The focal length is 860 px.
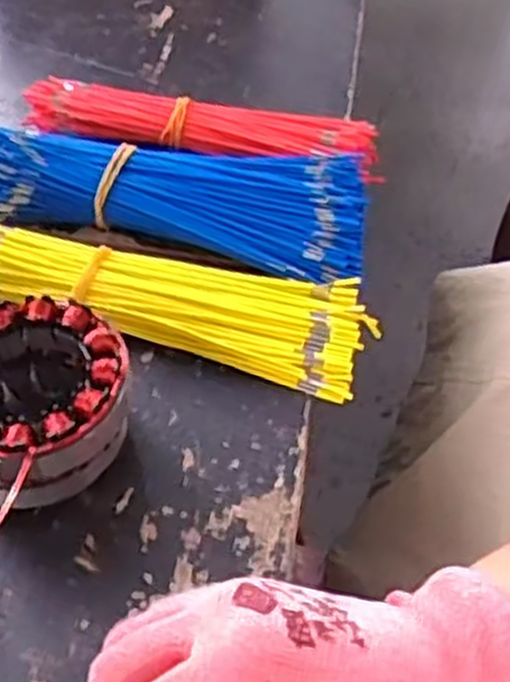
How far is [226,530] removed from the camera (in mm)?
405

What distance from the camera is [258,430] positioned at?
443 millimetres

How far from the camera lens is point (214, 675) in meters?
0.259

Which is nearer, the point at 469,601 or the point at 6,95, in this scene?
the point at 469,601

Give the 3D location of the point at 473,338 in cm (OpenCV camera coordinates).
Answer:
(15.1, -0.2, 60.1)

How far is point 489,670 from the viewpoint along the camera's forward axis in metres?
0.290

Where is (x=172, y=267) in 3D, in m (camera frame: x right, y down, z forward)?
(-0.047, -0.042, 0.488)

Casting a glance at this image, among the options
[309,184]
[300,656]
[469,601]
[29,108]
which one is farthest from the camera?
[29,108]

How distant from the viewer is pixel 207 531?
1.327 ft

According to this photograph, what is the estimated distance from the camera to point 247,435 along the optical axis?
1.446 ft

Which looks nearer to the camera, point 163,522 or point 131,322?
point 163,522

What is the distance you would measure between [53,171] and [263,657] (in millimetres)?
344

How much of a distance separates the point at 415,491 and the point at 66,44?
443 millimetres

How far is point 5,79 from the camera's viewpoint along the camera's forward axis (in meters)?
0.647

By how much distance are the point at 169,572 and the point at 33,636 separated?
0.206 ft

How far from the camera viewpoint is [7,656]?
0.367 metres

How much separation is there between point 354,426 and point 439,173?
53.5 centimetres

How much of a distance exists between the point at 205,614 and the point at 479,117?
1.397 m

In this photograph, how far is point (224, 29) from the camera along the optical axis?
0.705 metres

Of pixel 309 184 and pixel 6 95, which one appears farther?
pixel 6 95

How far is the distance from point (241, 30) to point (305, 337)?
1.150ft

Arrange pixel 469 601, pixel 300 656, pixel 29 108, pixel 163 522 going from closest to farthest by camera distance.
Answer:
pixel 300 656, pixel 469 601, pixel 163 522, pixel 29 108

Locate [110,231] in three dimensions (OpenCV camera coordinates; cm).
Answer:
(-9.0, -6.8, 53.2)
